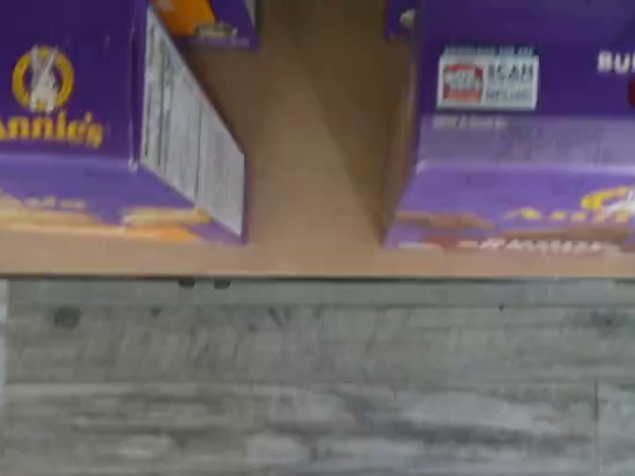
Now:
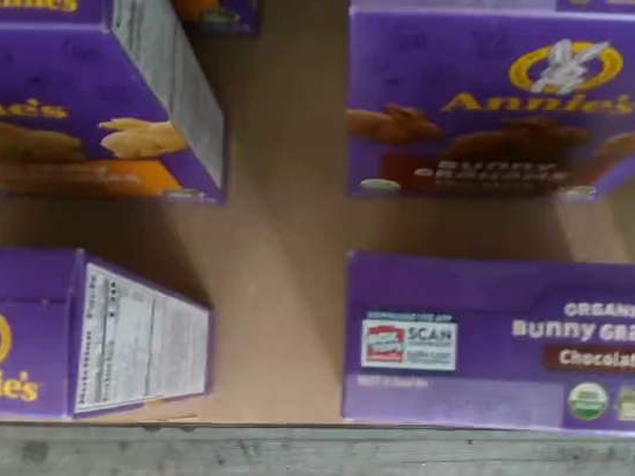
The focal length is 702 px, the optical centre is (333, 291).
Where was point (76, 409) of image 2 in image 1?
[141, 159]
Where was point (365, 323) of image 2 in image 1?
[442, 60]
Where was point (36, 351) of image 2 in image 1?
[100, 92]
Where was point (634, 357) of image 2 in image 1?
out of view
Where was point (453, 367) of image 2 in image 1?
[534, 105]
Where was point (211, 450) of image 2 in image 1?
[243, 317]
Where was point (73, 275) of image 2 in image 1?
[134, 12]
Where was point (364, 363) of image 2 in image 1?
[440, 104]
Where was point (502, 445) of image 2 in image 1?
[534, 310]
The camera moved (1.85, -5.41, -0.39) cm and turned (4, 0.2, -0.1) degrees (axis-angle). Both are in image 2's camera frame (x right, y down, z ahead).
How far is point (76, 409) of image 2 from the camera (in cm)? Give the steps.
In image 1: (141, 159)
Lens distortion: small
Corrected for the turn = (141, 159) rotated by (-4, -0.2, 0.1) degrees = (141, 209)
Parallax in y = 209 - 409 = -200 px
Pixels from centre = 209 - 291 = -82 px
Depth = (focal length · move down - pixels from centre · move ahead) / parallax = (702 · (-5.41) - (-82) · (-0.39)) / (-200) = (-3797.82 - 31.98) / (-200) = -3829.8 / (-200) = 19.1 cm
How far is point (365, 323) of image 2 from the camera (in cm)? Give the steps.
In image 1: (442, 60)
Lens distortion: small
Corrected for the turn = (442, 60) rotated by (-4, -0.2, 0.1) degrees = (438, 113)
Parallax in y = 113 - 323 = -210 px
Pixels from centre = 113 - 291 = -178 px
Depth = (focal length · move down - pixels from centre · move ahead) / parallax = (702 · (-5.41) - (-178) · (-0.39)) / (-210) = (-3797.82 - 69.42) / (-210) = -3867.24 / (-210) = 18.4 cm
